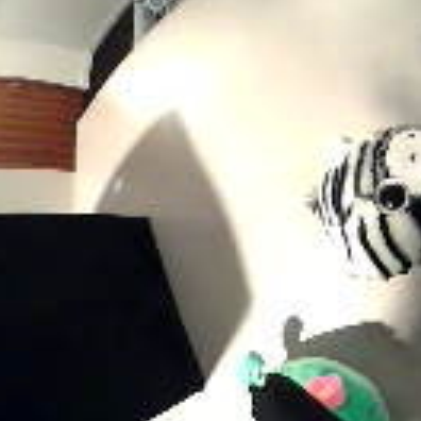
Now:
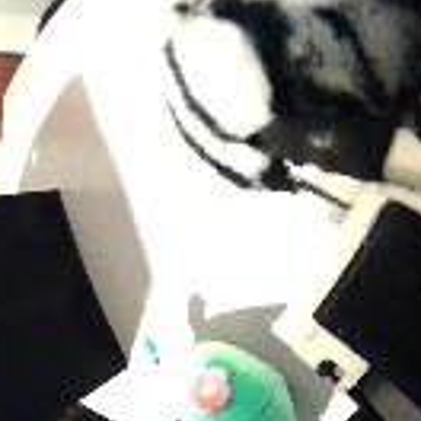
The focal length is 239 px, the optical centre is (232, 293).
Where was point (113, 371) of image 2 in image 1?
[185, 394]
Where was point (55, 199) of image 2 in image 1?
[144, 226]
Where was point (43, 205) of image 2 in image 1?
[131, 228]
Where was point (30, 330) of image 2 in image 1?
[119, 344]
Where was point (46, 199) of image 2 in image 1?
[134, 223]
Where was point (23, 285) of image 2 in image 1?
[115, 301]
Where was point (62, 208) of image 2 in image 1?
[150, 236]
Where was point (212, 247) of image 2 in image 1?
[314, 275]
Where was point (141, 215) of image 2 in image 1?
[243, 245]
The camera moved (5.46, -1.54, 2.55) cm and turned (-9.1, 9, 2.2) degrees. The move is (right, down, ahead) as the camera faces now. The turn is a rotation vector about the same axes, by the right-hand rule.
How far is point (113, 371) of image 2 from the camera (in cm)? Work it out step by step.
In image 1: (185, 394)
Lens distortion: too large to triangulate
Estimated depth ≈ 27.8 cm
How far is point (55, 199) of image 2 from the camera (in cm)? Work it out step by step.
In image 1: (144, 226)
Lens distortion: too large to triangulate
Estimated depth ≈ 26.4 cm
